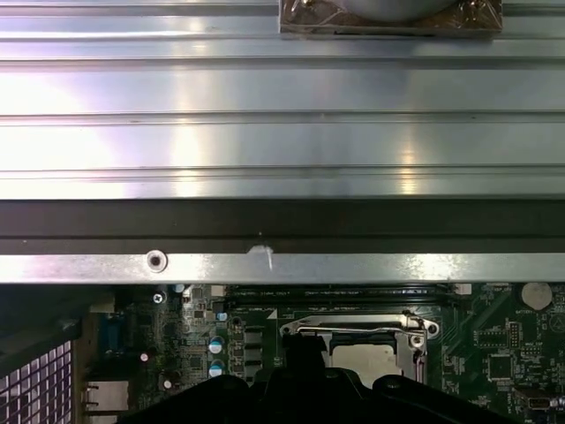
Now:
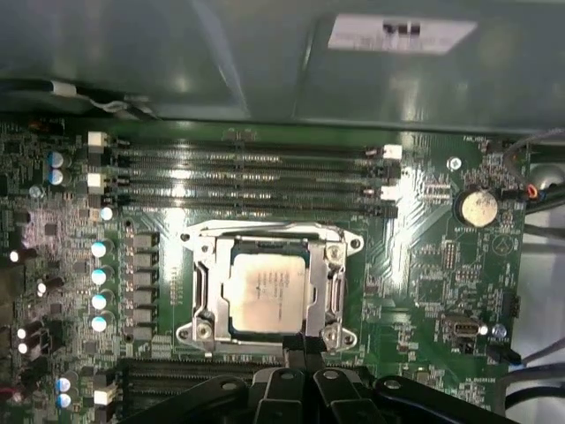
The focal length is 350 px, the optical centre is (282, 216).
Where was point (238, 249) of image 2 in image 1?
[336, 341]
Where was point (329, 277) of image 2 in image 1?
[414, 361]
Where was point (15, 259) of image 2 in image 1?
[145, 360]
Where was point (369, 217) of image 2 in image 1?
[442, 306]
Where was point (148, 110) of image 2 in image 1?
hidden
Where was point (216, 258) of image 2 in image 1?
hidden
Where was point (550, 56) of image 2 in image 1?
out of view
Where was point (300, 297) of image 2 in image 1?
hidden
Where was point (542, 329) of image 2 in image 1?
out of view
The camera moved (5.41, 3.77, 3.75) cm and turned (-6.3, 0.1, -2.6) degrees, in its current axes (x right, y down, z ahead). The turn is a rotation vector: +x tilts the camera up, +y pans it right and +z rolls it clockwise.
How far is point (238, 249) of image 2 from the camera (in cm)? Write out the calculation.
Match in image 1: (336, 341)
Lens distortion: small
Without the rotation = (336, 341) rotated by (6.3, -0.1, 2.6) degrees = (329, 301)
Shift in x = 329 − 238 = 91 px
Pixels from centre = 329 − 282 = 47 px
Depth = (focal length × move right − pixels from centre × move ahead) / shift = (350 × 5.41 − 47 × 3.75) / 91 = (1893.5 − 176.25) / 91 = 1717.25 / 91 = 18.9 cm
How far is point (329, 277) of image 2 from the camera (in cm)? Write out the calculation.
Match in image 1: (414, 361)
Lens distortion: small
Without the rotation = (414, 361) rotated by (6.3, -0.1, 2.6) degrees = (403, 323)
Shift in x = 403 − 329 = 74 px
Pixels from centre = 403 − 282 = 121 px
Depth = (focal length × move right − pixels from centre × move ahead) / shift = (350 × 5.41 − 121 × 3.75) / 74 = (1893.5 − 453.75) / 74 = 1439.75 / 74 = 19.5 cm
